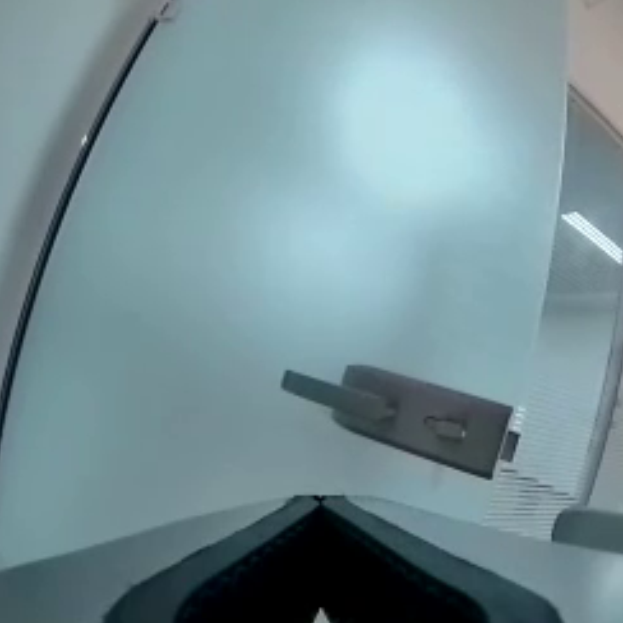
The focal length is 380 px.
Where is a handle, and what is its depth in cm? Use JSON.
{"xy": [402, 409], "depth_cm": 37.7}
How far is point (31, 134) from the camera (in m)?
0.607
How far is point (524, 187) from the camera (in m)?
0.377
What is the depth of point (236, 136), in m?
0.565
